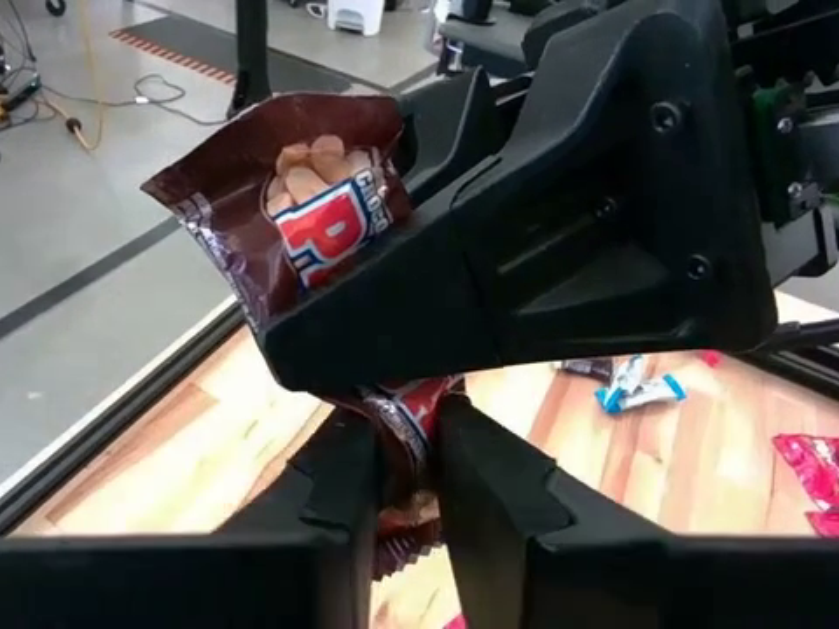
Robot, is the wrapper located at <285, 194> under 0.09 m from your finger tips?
Yep

